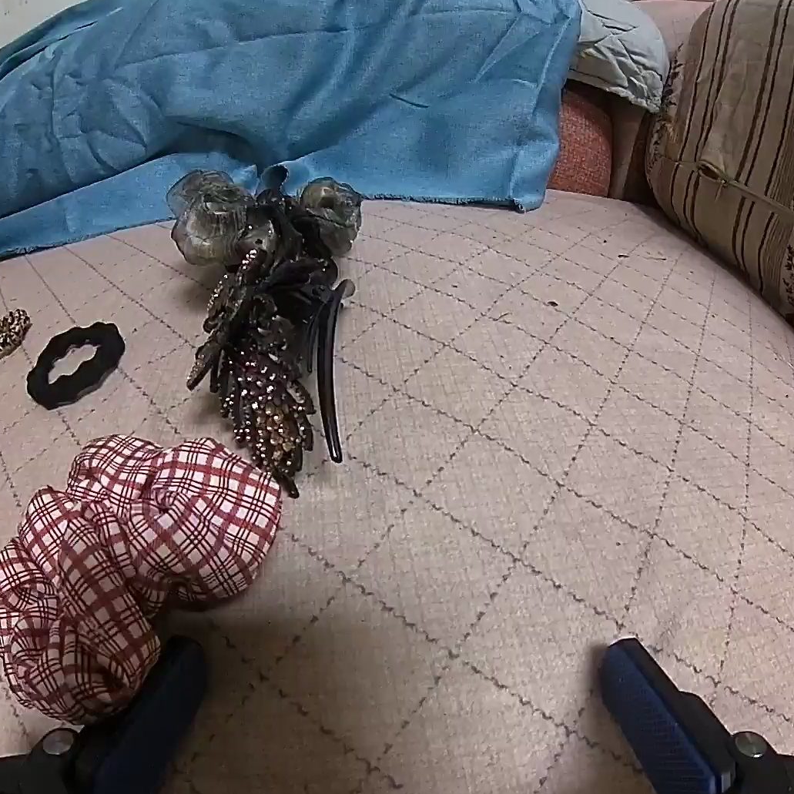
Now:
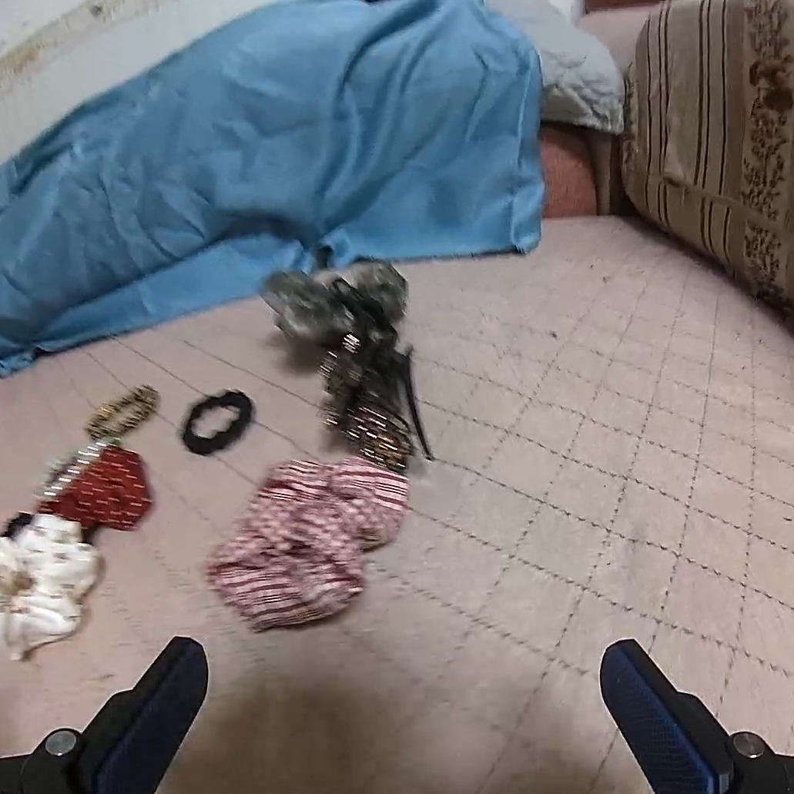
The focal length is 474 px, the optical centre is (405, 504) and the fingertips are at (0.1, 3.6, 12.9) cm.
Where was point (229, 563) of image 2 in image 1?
out of view
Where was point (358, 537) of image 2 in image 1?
[171, 583]
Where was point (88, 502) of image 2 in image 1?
out of view
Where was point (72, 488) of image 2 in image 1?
out of view
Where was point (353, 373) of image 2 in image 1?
[234, 300]
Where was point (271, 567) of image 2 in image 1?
[26, 616]
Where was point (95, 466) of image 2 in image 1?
out of view
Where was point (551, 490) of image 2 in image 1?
[533, 541]
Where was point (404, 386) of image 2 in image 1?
[320, 337]
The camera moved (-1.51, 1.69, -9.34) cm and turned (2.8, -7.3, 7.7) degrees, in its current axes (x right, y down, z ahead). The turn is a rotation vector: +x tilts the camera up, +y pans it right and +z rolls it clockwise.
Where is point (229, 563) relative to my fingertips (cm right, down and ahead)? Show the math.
Match in image 1: out of view, so can't triangulate
Depth by eye ≈ 18.6 cm
Right of the camera ≈ -7.3 cm
Down from the camera ≈ 2.4 cm
Offset = (right, down, depth) - fingertips = (-7.3, 2.4, 18.6) - (0.1, 3.6, 12.9) = (-7.4, -1.2, 5.7) cm
Would the fingertips close on that exact spot? no
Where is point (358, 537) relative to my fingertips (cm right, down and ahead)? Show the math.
Match in image 1: (171, 583)
Lens distortion: significant, but it mostly cancels in the depth
Corrected for the turn = (171, 583) rotated by (-2.8, 7.3, -7.7) degrees = (253, 628)
Shift in x = 253 - 358 = -105 px
Pixels from centre = 253 - 405 = -152 px
Depth = (focal length * move right - pixels from centre * move ahead) / shift = (474 * (-1.51) - (-152) * (-9.34)) / (-105) = (-715.74 - 1419.68) / (-105) = -2135.42 / (-105) = 20.3 cm
Right of the camera = (x - centre x) * depth / focal length = (358 - 405) * 20.3 / 474 = -2.0 cm
Down from the camera = (y - centre y) * depth / focal length = (537 - 504) * 20.3 / 474 = 1.4 cm
Offset = (right, down, depth) - fingertips = (-2.0, 1.4, 20.3) - (0.1, 3.6, 12.9) = (-2.1, -2.2, 7.4) cm
Would the fingertips close on that exact spot? no
